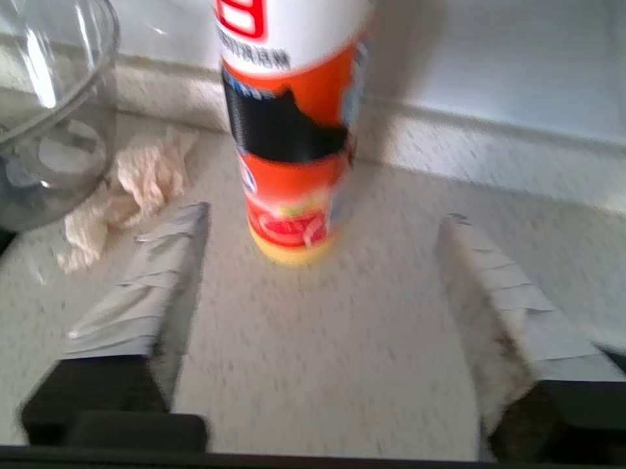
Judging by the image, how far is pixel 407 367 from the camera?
0.23 m

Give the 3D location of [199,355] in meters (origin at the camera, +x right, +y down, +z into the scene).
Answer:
(-0.061, 0.066, 0.223)

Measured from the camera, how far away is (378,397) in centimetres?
21.6

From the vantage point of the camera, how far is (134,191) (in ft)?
0.84

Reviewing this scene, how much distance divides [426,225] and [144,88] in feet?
0.71

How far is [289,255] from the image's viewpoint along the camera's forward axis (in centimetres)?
24.2

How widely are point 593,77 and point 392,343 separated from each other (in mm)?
186

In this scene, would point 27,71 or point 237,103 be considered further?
point 27,71

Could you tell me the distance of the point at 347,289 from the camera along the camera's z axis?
24.9 centimetres

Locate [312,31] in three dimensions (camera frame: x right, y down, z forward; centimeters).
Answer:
(-0.1, -6.2, 13.0)

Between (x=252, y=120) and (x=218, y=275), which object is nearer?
(x=252, y=120)

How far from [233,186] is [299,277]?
8.2cm

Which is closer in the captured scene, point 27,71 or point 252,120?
point 252,120

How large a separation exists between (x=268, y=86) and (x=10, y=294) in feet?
0.68

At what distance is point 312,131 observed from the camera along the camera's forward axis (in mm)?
163

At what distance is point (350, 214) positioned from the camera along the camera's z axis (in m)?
0.28

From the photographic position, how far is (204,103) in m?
0.29

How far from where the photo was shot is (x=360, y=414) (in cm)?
21.1

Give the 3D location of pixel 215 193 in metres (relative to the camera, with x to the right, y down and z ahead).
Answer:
(-0.067, -0.028, 0.282)

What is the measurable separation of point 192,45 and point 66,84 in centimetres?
10.0

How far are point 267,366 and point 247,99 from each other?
13.7 centimetres
